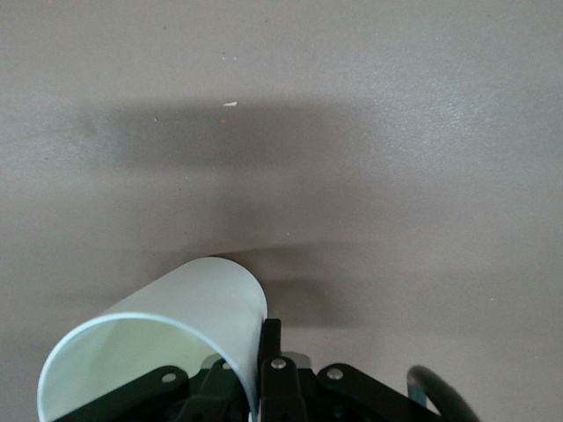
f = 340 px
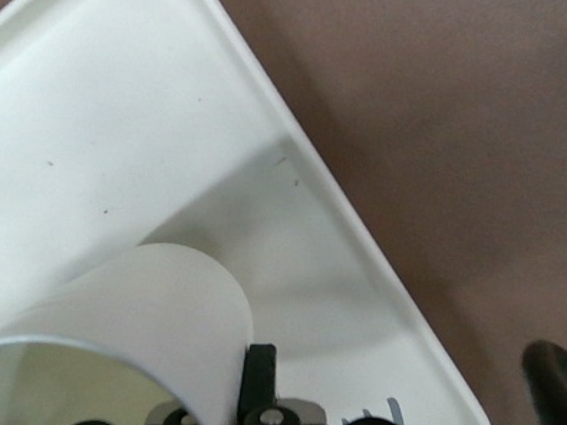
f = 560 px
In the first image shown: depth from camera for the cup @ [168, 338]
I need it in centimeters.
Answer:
approx. 17.7 centimeters
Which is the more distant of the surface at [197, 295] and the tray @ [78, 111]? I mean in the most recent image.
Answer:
the tray @ [78, 111]
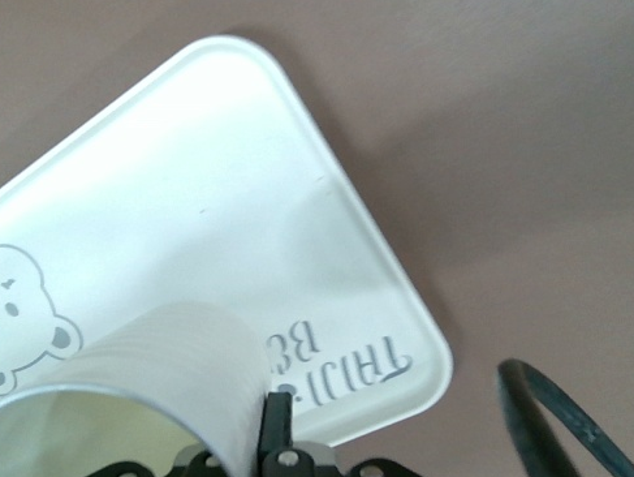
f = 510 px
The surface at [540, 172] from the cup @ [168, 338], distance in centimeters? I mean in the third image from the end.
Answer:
approx. 20.0 centimeters
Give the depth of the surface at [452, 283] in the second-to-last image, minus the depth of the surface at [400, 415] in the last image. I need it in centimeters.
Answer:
-9.3 centimeters
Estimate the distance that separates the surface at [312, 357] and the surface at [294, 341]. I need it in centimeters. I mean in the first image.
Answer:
approx. 1.4 centimeters
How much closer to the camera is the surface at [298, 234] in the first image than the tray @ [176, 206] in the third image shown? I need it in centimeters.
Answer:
9.1 centimeters
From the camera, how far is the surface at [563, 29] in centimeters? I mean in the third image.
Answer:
approx. 21.9 centimeters
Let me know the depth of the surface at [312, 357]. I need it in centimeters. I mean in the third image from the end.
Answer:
approx. 18.9 centimeters
